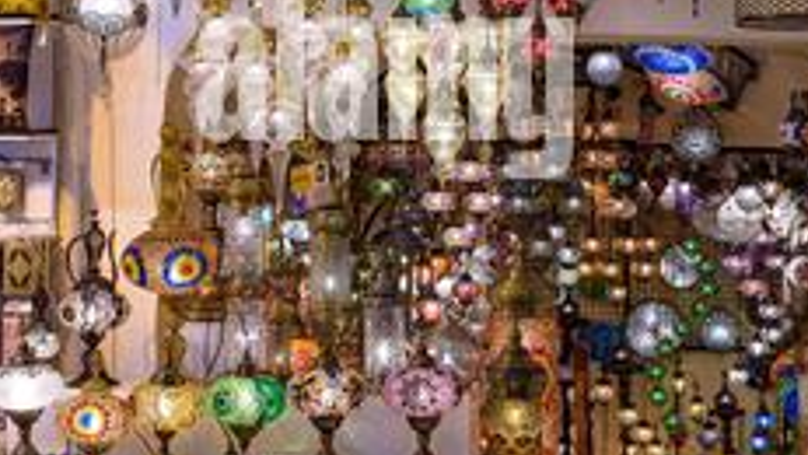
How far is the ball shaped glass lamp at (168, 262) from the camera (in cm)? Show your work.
Edges: (118, 262), (217, 262)
Real span: about 26.1 cm
Span in pixels = 217 - 118 = 99 px
Focal length: about 1260 px
Distance = focal length * real span / span in pixels = 1260 * 26.1 / 99 = 332.2 cm
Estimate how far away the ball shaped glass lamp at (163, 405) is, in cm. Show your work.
Edges: (134, 408), (201, 408)
Real span: about 15.8 cm
Span in pixels = 201 - 134 = 67 px
Distance = focal length * real span / span in pixels = 1260 * 15.8 / 67 = 297.1 cm
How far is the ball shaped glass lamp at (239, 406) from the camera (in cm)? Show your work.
Edges: (236, 373), (236, 431)
Real span: about 13.4 cm
Span in pixels = 431 - 373 = 58 px
Distance = focal length * real span / span in pixels = 1260 * 13.4 / 58 = 291.1 cm
